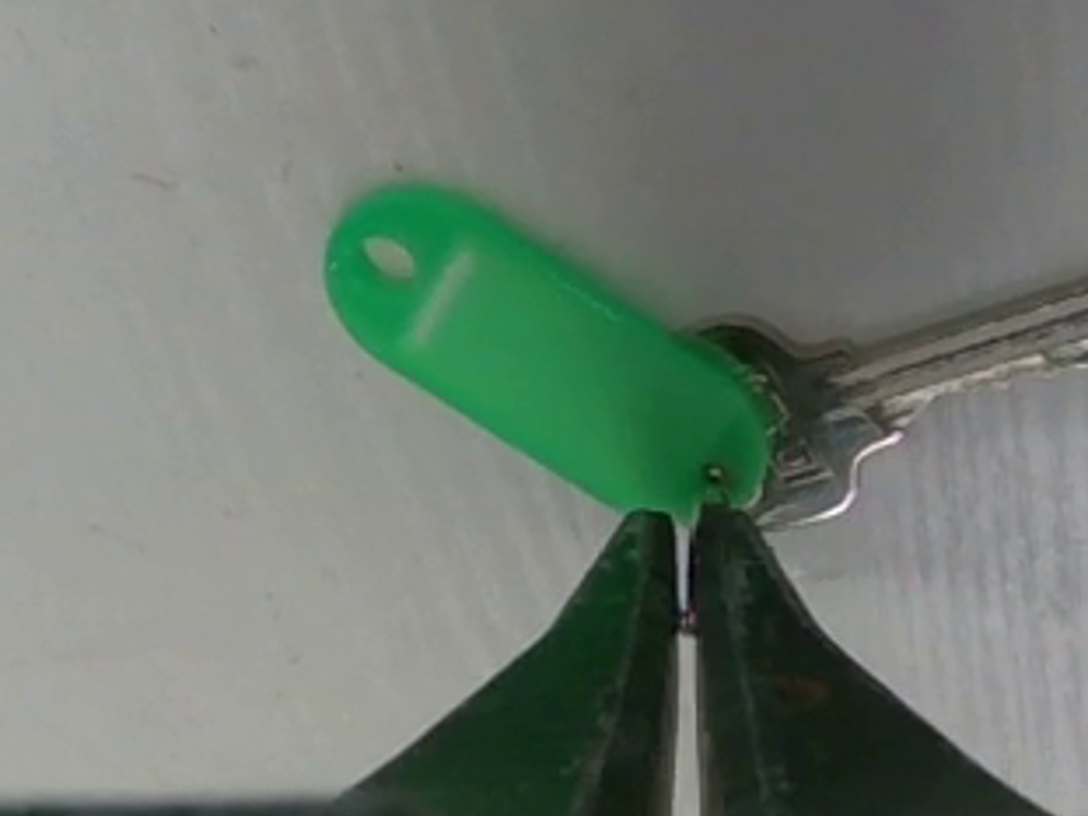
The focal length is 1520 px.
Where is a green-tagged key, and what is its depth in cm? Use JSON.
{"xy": [617, 400], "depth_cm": 15.3}
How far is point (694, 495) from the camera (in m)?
0.157
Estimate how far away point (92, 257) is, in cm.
16.4
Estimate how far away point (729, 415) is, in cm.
15.0
